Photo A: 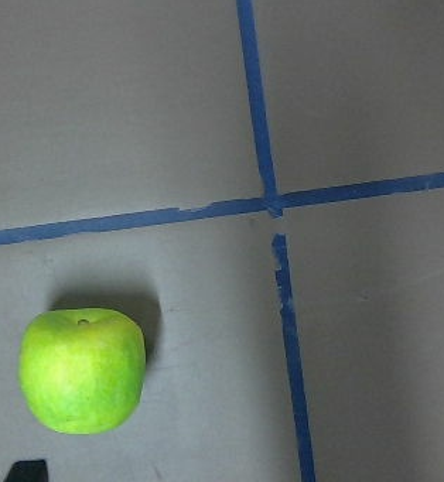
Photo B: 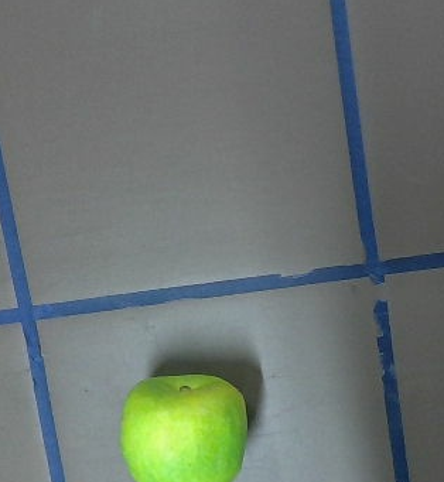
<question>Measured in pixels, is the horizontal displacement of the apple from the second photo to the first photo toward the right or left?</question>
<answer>Left</answer>
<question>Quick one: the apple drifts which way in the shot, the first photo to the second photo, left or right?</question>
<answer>Right</answer>
